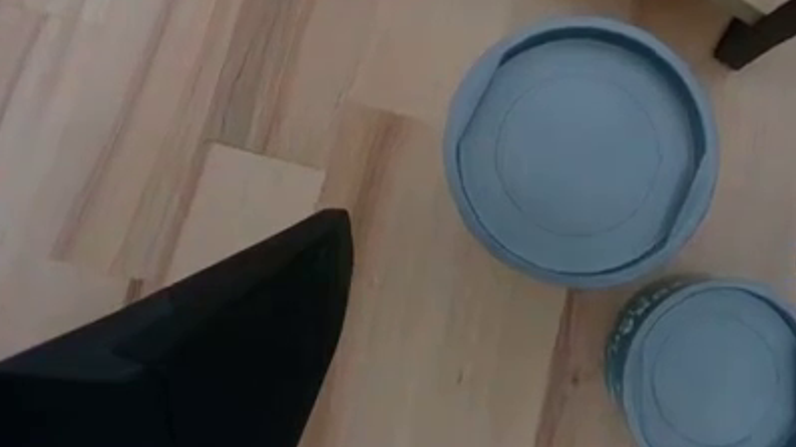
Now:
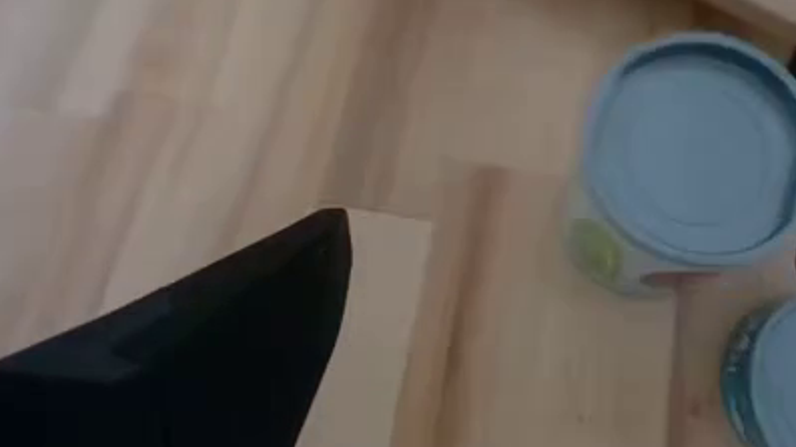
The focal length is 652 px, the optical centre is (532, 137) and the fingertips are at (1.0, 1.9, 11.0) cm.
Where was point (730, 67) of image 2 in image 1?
[632, 58]
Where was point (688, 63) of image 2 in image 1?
[585, 48]
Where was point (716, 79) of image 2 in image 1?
[614, 69]
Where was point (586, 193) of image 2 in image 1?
[458, 179]
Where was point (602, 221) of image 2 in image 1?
[470, 213]
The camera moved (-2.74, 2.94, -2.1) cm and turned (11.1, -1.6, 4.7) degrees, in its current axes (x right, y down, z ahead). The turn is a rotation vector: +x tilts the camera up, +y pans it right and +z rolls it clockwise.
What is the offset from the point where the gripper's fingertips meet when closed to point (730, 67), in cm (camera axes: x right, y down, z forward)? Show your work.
Match in image 1: (632, 58)
Lens distortion: small
Without the rotation = (632, 58) rotated by (-11.1, 1.6, -4.7) degrees = (648, 176)
Shift in y = 176 - 67 = 109 px
Pixels from centre = 176 - 137 = 39 px
Depth = (focal length × move down - pixels from centre × move ahead) / shift = (652 × 2.94 - 39 × (-2.1)) / 109 = (1916.88 - (-81.9)) / 109 = 1998.78 / 109 = 18.3 cm
Right of the camera = (x - centre x) × depth / focal length = (730 - 532) × 18.3 / 652 = 5.6 cm
Down from the camera = (y - centre y) × depth / focal length = (67 - 137) × 18.3 / 652 = -2.0 cm
From the fingertips = (right, down, depth) - fingertips = (5.6, -2.0, 18.3) - (1.0, 1.9, 11.0) = (4.6, -3.9, 7.3) cm
Between the fingers? no
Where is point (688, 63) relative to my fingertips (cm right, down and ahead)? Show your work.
Match in image 1: (585, 48)
Lens distortion: small
Without the rotation = (585, 48) rotated by (-11.1, 1.6, -4.7) degrees = (601, 170)
Shift in y = 170 - 63 = 107 px
Pixels from centre = 170 - 137 = 33 px
Depth = (focal length × move down - pixels from centre × move ahead) / shift = (652 × 2.94 - 33 × (-2.1)) / 107 = (1916.88 - (-69.3)) / 107 = 1986.18 / 107 = 18.6 cm
Right of the camera = (x - centre x) × depth / focal length = (688 - 532) × 18.6 / 652 = 4.5 cm
Down from the camera = (y - centre y) × depth / focal length = (63 - 137) × 18.6 / 652 = -2.1 cm
From the fingertips = (right, down, depth) - fingertips = (4.5, -2.1, 18.6) - (1.0, 1.9, 11.0) = (3.5, -4.0, 7.6) cm
Between the fingers? no
